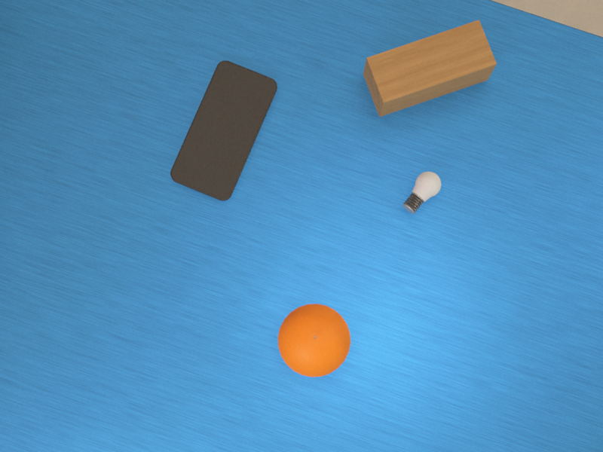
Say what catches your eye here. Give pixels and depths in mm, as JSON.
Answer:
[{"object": "block", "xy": [429, 68], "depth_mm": 1237}]

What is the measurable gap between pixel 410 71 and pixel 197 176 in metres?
0.252

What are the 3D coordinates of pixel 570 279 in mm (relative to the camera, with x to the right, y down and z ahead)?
(287, 57, 1258)

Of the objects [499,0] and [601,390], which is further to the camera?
[499,0]

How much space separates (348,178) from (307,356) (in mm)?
211

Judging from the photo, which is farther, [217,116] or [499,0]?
[499,0]

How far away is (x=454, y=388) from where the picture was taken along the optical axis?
1.236 m

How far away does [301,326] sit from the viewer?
1.180 meters

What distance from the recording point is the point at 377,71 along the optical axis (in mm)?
1235

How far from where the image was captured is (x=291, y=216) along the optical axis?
1266 millimetres

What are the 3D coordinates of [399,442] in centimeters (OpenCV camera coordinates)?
(10.2, 22.5, 122.6)

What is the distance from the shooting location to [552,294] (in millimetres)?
1255

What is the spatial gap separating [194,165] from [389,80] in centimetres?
22.6

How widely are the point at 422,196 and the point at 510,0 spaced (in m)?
0.937

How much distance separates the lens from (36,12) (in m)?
1.302

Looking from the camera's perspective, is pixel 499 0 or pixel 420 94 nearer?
pixel 420 94

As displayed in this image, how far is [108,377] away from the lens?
4.048 feet

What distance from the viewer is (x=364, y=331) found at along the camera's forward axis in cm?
124.5
